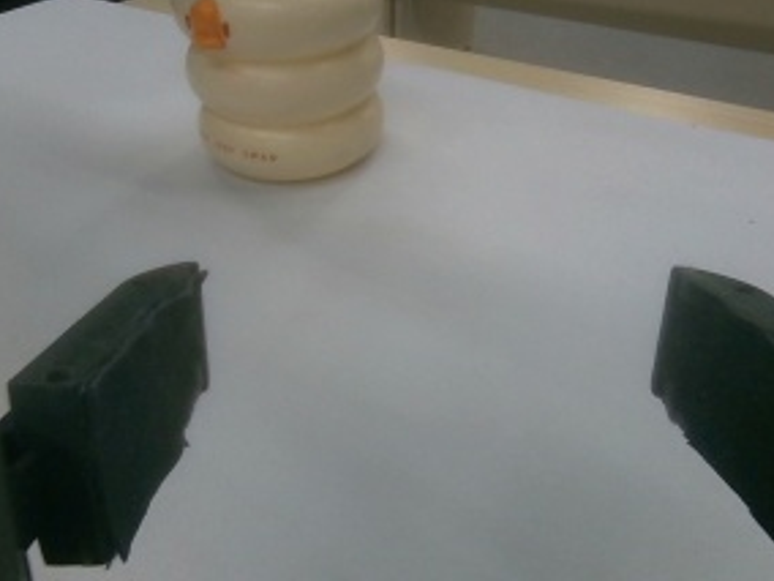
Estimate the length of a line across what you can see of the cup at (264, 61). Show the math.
Physical size ~ 9.8 cm
Endpoints: (186, 61), (382, 61)
Size in pixels = 382 - 186 = 196 px
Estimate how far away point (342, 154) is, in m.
0.31
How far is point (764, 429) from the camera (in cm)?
7.5
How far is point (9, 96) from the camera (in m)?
0.40
